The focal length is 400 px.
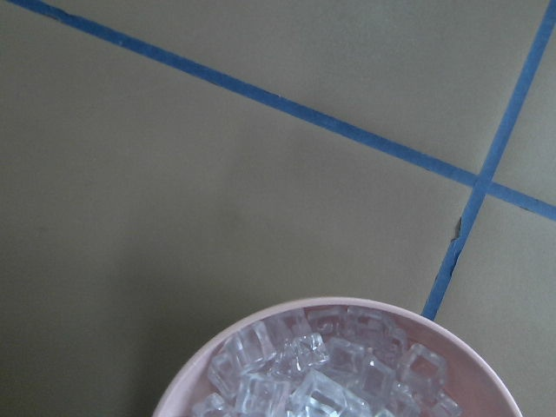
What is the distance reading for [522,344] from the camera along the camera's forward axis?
0.971ft

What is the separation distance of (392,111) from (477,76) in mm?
68

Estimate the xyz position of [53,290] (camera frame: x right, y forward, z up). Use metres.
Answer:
(-0.168, 0.299, -0.062)

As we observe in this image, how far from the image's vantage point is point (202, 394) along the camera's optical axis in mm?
256

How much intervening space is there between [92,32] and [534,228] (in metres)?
0.359

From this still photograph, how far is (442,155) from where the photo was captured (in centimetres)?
29.7

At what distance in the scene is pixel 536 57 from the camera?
29.6cm

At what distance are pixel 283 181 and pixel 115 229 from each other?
0.426 ft

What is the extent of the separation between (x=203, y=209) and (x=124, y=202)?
59mm

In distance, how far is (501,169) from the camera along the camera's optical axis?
296 millimetres

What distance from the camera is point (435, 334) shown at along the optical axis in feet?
0.694

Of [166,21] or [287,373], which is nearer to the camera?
[287,373]

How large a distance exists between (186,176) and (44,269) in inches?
4.99

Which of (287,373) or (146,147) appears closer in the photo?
(287,373)

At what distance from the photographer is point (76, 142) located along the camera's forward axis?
0.300 meters

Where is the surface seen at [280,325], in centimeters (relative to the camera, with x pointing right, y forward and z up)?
(0.1, 24.8, -7.3)

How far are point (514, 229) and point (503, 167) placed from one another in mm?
47

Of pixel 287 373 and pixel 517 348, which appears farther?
pixel 517 348

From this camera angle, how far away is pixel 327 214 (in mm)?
298

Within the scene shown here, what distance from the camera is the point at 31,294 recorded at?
0.299 metres

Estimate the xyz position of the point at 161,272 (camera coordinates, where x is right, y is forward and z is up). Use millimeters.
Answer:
(-88, 298, -48)
